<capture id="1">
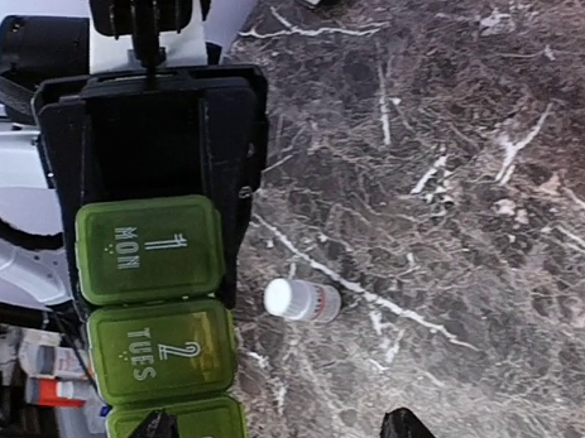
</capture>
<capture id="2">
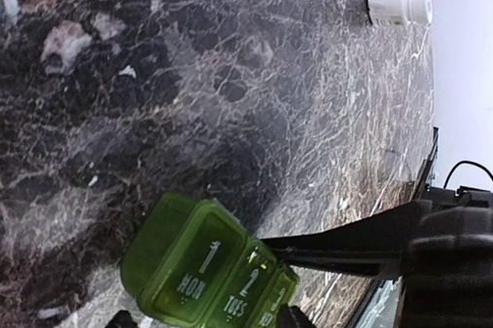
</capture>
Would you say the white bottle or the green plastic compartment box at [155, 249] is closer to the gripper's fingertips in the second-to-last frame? green plastic compartment box
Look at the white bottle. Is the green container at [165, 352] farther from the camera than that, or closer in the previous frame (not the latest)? closer
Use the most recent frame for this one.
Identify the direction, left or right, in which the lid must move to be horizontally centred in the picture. left
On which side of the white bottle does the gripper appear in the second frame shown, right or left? left
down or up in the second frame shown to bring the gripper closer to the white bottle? up
